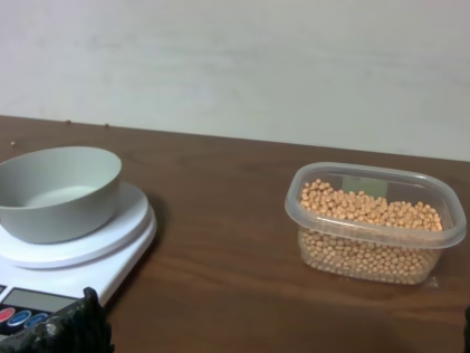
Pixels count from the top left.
Which way is the white scale located at (11, 279) from the fingertips, left or right, and how far?
a: left: 8.8 inches b: right: 8.8 inches

a: left: 8.8 inches

fingertips to the bowl located at (46, 193) under 19 inches?
a: Yes b: No

a: Yes

How far must you still advance to be level with the white scale located at (11, 279)?
a: 26.8 inches b: 13.3 inches c: 6.6 inches

c: 6.6 inches

